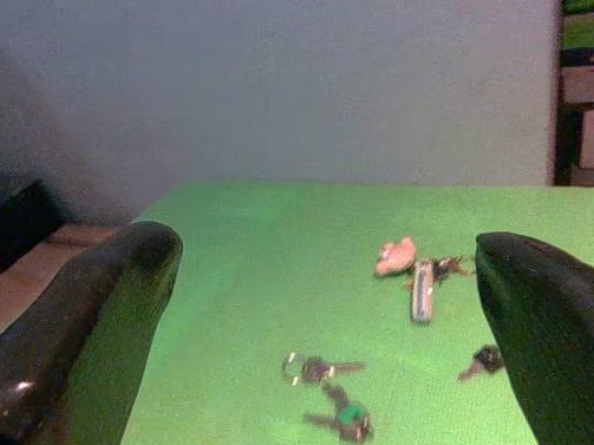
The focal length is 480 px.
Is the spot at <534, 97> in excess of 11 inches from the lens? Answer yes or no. yes
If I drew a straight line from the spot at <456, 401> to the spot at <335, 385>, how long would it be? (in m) 0.092 metres
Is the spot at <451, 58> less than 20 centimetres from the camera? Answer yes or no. no
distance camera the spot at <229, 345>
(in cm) 45.2 centimetres
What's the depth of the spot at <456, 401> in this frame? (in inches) 14.2 inches
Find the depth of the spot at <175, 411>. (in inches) 15.9 inches
